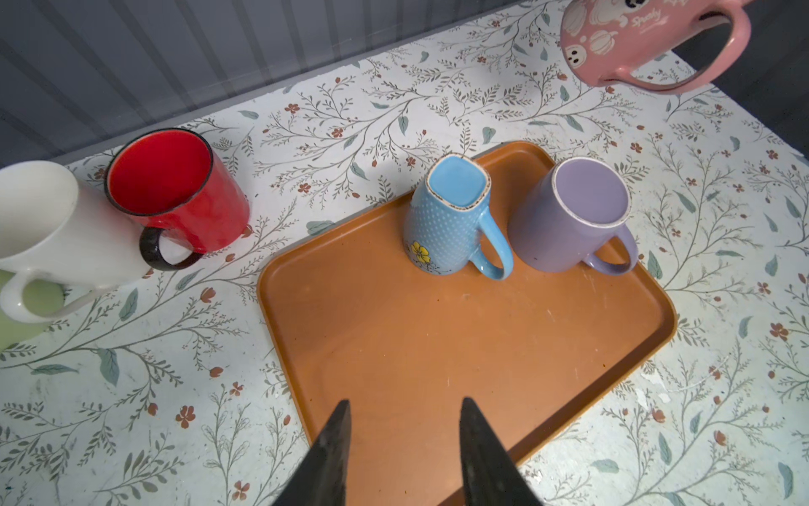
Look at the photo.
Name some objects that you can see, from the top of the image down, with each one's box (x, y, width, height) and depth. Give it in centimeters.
- pink mug: [560, 0, 193, 94]; 25.0 cm
- red mug: [104, 128, 145, 143]; 29.3 cm
- brown tray: [258, 142, 418, 364]; 29.3 cm
- blue mug: [404, 154, 110, 126]; 22.9 cm
- purple mug: [508, 157, 130, 118]; 25.2 cm

